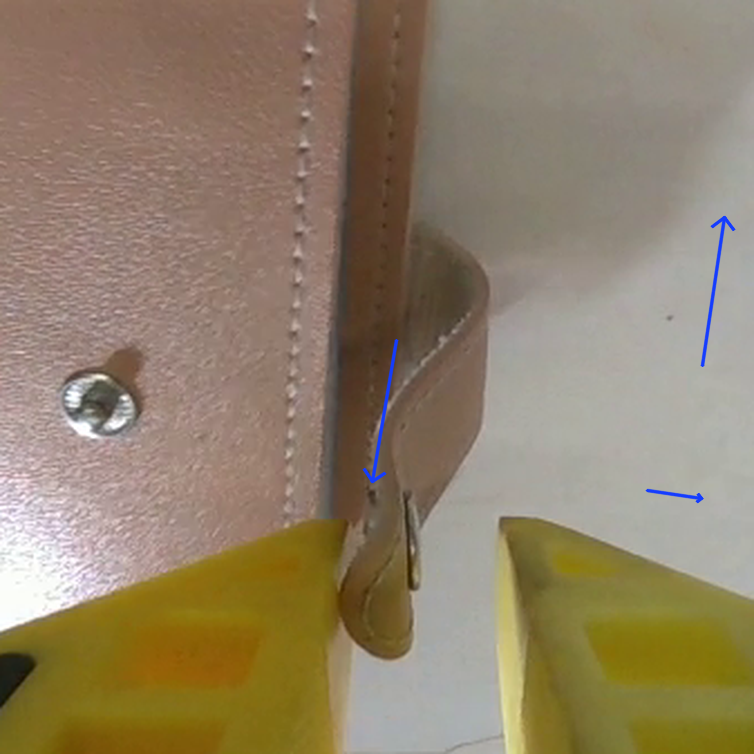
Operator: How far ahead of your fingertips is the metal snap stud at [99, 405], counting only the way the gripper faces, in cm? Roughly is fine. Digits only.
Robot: 2
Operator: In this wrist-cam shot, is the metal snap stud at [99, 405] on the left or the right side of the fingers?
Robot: left
